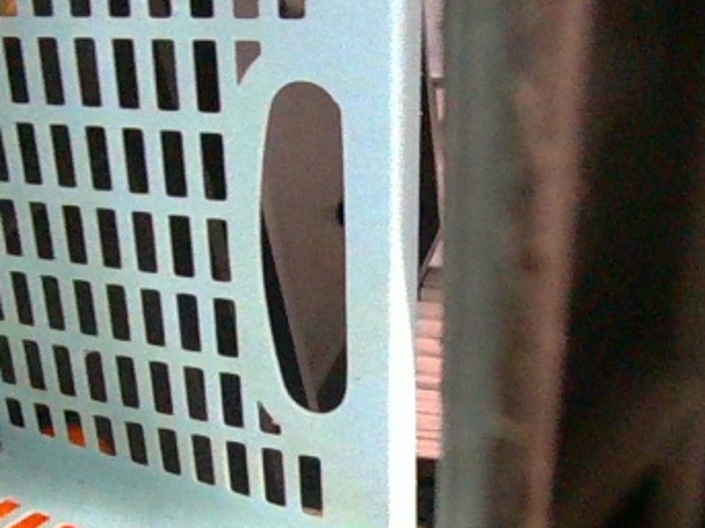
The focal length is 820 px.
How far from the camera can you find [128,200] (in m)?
0.29

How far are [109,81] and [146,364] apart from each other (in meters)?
0.10

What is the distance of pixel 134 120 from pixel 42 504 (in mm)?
157

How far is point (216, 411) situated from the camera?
0.30m

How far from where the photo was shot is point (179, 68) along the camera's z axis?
0.889 ft

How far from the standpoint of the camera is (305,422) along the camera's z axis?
28.5 centimetres

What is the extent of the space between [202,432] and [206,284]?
59mm

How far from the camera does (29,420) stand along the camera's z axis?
34.2cm

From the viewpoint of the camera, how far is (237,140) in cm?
26.5

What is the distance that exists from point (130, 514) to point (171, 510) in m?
0.02

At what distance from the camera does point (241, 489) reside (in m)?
0.30

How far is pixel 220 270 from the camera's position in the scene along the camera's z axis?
0.28m

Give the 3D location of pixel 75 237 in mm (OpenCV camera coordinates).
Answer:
(-99, -9, 306)

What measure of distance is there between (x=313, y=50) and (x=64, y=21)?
0.09m

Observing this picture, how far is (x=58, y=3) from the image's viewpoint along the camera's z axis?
0.929ft

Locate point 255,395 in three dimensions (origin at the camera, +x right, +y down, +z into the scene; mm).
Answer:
(-34, 47, 293)

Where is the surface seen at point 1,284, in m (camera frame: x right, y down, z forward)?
(-0.135, 0.009, 0.329)

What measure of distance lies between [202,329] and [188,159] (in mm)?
60
